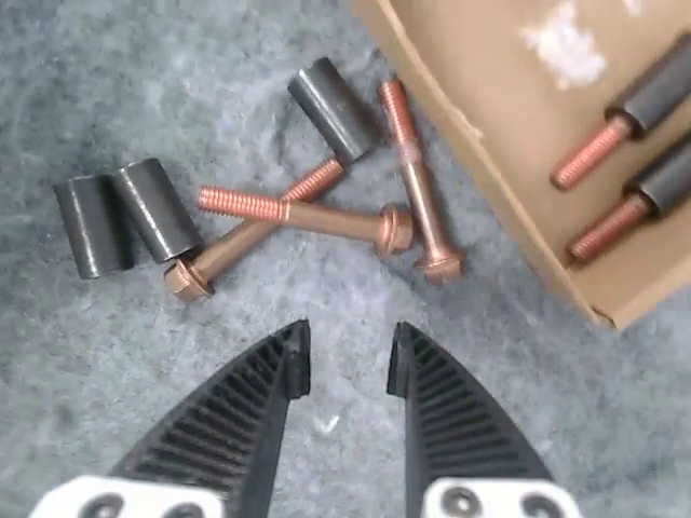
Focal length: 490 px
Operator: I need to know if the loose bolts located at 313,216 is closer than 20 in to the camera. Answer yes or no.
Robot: yes
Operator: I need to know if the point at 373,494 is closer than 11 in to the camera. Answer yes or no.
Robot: yes
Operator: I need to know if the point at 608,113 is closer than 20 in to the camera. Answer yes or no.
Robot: yes
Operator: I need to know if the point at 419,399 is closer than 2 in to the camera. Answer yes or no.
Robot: no
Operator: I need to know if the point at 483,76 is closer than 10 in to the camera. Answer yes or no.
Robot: yes
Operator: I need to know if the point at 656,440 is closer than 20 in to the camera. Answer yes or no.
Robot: yes
